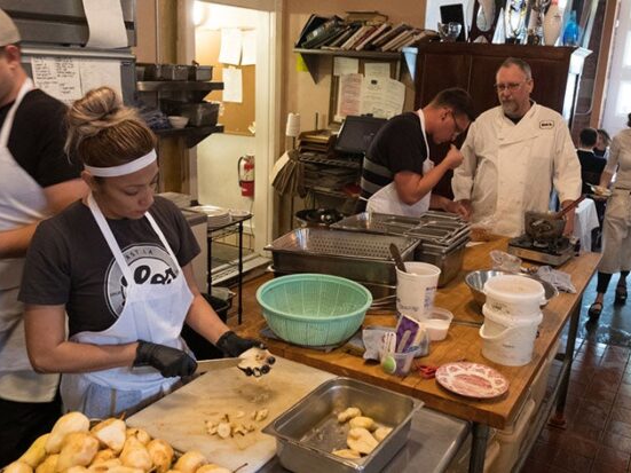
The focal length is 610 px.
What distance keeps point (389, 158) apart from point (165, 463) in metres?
2.01

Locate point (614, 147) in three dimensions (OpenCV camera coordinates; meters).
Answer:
(2.33, -0.70, 4.81)

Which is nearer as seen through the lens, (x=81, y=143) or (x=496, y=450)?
(x=81, y=143)

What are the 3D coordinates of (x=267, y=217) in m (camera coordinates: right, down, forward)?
(-0.42, -0.17, 5.39)

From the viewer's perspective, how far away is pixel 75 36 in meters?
2.18

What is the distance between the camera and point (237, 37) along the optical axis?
523 centimetres

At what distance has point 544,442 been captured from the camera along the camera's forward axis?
2937mm

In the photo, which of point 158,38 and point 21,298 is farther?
point 158,38

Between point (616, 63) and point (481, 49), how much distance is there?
5.53 metres

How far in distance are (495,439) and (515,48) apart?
9.29ft

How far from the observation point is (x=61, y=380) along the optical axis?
1.61m

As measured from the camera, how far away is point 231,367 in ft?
4.80

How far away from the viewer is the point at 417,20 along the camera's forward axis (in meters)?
4.59

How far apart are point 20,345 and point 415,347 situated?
1.12m

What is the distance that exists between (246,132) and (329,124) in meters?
0.79

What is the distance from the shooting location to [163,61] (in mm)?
3914

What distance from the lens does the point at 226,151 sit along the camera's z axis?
5600 millimetres

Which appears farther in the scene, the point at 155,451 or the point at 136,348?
the point at 136,348

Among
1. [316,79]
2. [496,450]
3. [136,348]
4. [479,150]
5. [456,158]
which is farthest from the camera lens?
[316,79]

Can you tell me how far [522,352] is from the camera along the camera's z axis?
1.63 m

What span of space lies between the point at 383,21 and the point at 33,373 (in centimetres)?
376

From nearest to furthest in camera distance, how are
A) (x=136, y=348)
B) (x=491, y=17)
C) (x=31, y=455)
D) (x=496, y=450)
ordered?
(x=31, y=455) → (x=136, y=348) → (x=496, y=450) → (x=491, y=17)

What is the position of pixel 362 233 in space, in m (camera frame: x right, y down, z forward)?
(0.17, -0.01, 2.16)
